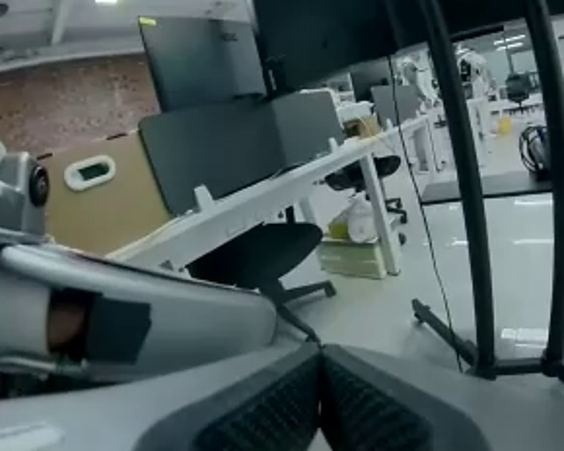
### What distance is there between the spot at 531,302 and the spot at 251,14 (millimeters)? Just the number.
1476

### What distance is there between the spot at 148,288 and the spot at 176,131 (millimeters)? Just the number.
653

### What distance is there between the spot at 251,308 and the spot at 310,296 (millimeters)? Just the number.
1509

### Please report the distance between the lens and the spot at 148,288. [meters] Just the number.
0.083

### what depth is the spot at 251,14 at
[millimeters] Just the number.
776

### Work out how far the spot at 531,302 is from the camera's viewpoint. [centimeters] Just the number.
91.1

